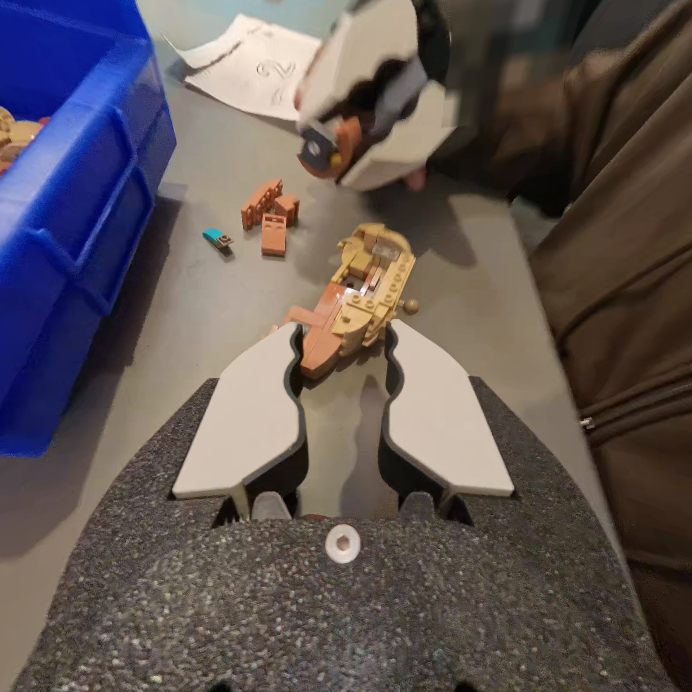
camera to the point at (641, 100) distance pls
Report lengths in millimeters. 225 mm
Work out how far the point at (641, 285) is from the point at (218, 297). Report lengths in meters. 0.269 m
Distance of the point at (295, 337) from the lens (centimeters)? 11.5 cm
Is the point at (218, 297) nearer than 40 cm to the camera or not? Yes
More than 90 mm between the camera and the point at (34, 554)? Yes
